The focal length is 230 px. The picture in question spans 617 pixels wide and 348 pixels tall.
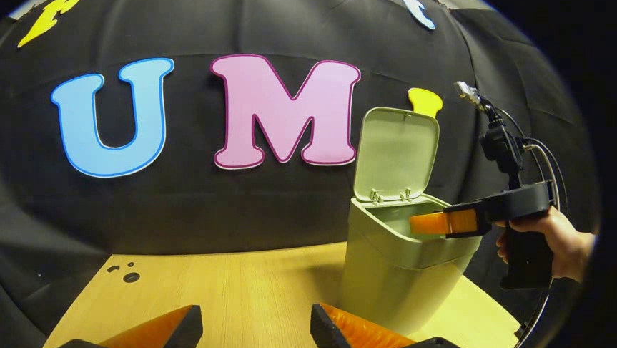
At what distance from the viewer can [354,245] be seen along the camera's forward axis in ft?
1.298

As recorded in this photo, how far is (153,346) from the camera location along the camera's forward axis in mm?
57

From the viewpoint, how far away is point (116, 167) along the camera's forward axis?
1.244 feet

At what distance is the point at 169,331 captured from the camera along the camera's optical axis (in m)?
0.074

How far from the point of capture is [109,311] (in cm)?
27.1

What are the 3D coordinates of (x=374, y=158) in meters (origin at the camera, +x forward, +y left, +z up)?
(0.408, -0.122, 0.034)

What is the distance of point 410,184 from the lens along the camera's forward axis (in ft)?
1.484

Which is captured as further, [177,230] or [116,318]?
[177,230]

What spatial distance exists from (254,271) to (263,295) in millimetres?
102

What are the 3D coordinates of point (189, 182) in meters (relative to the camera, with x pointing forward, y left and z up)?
(0.467, 0.266, -0.015)

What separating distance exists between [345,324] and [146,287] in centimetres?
55.9

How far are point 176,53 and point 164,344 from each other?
535 mm

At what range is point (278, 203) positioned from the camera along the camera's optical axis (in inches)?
22.21

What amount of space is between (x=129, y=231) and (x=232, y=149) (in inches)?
15.16

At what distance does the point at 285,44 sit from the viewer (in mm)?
441

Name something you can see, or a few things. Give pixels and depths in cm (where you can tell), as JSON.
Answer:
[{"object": "cable", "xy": [545, 158]}, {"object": "wooden table", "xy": [237, 287], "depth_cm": 46.6}, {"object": "pale green bin", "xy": [401, 273], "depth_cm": 27.4}]

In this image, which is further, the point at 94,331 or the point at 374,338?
the point at 94,331

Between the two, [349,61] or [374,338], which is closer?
[374,338]
